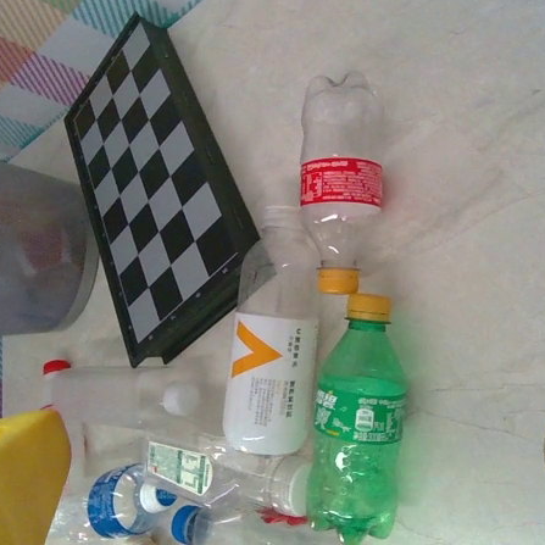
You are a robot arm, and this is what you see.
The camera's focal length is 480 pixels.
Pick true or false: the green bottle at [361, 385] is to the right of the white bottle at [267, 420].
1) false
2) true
2) true
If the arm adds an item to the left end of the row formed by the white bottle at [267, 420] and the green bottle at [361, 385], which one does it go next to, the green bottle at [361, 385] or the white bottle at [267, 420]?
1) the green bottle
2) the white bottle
2) the white bottle
